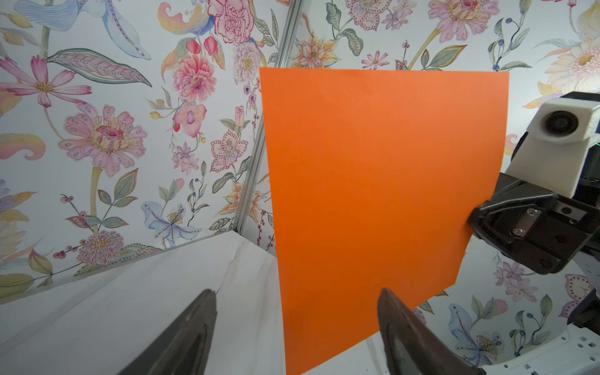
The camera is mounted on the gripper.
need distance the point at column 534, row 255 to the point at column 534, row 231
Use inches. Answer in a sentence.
They're about 0.8 inches apart.
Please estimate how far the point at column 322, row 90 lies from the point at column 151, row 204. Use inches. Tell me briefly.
~26.1 inches
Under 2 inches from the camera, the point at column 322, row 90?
no
